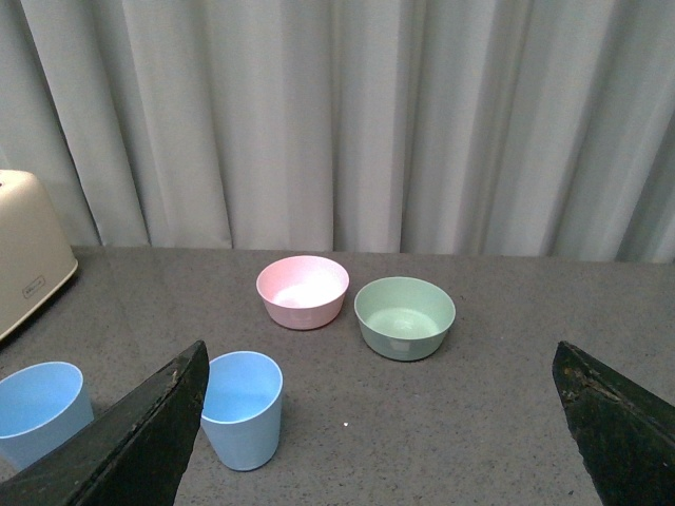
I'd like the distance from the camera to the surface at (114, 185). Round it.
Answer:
approximately 65cm
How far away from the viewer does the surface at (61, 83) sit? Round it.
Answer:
approximately 55cm
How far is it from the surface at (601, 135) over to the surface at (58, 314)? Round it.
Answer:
approximately 83cm
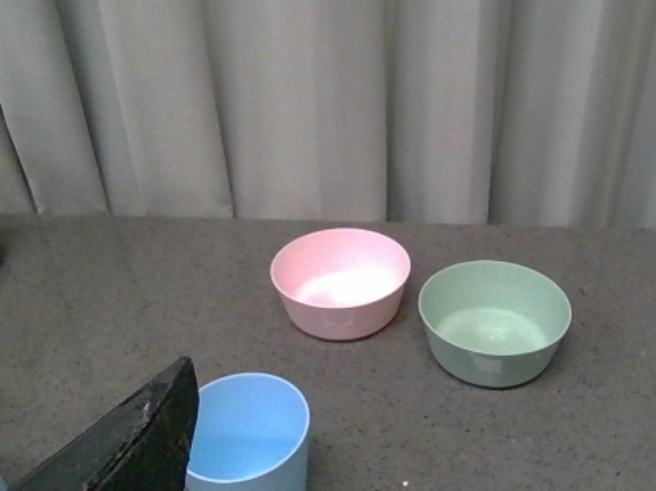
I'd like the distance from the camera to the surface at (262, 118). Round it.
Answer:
approximately 67cm
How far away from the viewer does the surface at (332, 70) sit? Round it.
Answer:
approximately 61cm
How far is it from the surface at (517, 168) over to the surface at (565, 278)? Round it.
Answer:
approximately 15cm
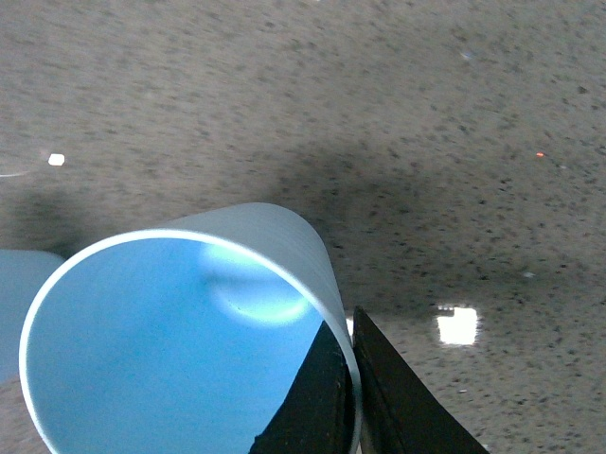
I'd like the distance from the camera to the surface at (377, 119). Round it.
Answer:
approximately 17cm
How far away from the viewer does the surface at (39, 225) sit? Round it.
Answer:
approximately 21cm
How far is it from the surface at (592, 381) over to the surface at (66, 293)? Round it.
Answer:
approximately 20cm
